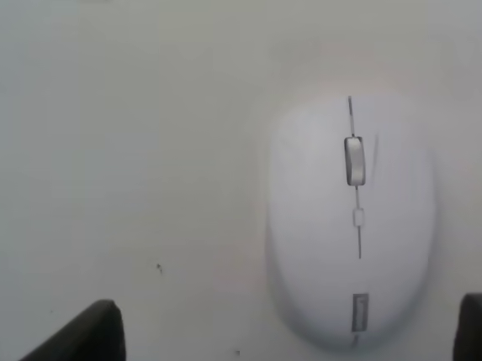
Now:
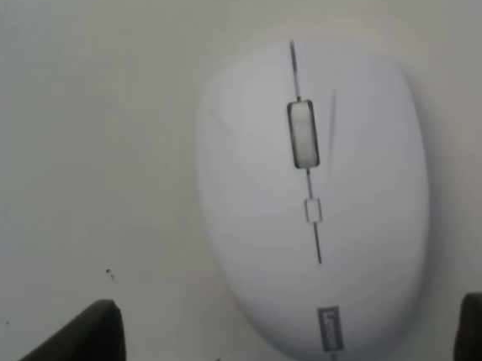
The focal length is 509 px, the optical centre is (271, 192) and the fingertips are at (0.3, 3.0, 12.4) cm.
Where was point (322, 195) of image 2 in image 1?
[365, 206]
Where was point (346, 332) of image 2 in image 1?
[371, 316]
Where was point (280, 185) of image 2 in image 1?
[335, 196]
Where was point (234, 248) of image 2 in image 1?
[292, 243]
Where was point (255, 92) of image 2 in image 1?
[320, 128]
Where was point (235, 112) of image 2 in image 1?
[304, 141]
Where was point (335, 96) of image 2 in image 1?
[378, 136]
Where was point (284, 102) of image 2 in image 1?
[342, 136]
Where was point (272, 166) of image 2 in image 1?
[331, 182]
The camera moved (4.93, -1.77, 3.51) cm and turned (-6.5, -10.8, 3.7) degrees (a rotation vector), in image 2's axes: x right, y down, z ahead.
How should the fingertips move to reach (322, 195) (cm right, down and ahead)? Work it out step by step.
Same point in image 1: (365, 206)
Lens distortion: small
Without the rotation = (365, 206) rotated by (6.5, 10.8, -3.7) degrees = (469, 137)
Parallax in x = 469 − 322 = 147 px
Pixels from centre = 469 − 271 = 198 px
Depth = (focal length × move right − pixels from centre × move ahead) ÷ parallax = (509 × 4.93 − 198 × 3.51) ÷ 147 = (2509.37 − 694.98) ÷ 147 = 1814.39 ÷ 147 = 12.3 cm
Right of the camera = (x − centre x) × depth ÷ focal length = (322 − 271) × 12.3 ÷ 509 = 1.2 cm
Down from the camera = (y − centre y) × depth ÷ focal length = (195 − 192) × 12.3 ÷ 509 = 0.1 cm
From the fingertips = (right, down, depth) − fingertips = (1.2, 0.1, 12.3) − (0.3, 3.0, 12.4) = (0.9, -2.9, -0.1) cm
Between the fingers? no
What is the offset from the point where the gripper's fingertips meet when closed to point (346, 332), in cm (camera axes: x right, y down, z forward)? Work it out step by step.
Same point in image 1: (371, 316)
Lens distortion: small
Without the rotation = (371, 316) rotated by (6.5, 10.8, -3.7) degrees = (479, 251)
Parallax in x = 479 − 346 = 133 px
Pixels from centre = 479 − 271 = 208 px
Depth = (focal length × move right − pixels from centre × move ahead) ÷ parallax = (509 × 4.93 − 208 × 3.51) ÷ 133 = (2509.37 − 730.08) ÷ 133 = 1779.29 ÷ 133 = 13.4 cm
Right of the camera = (x − centre x) × depth ÷ focal length = (346 − 271) × 13.4 ÷ 509 = 2.0 cm
Down from the camera = (y − centre y) × depth ÷ focal length = (332 − 192) × 13.4 ÷ 509 = 3.7 cm
From the fingertips = (right, down, depth) − fingertips = (2.0, 3.7, 13.4) − (0.3, 3.0, 12.4) = (1.7, 0.7, 1.0) cm
Between the fingers? maybe
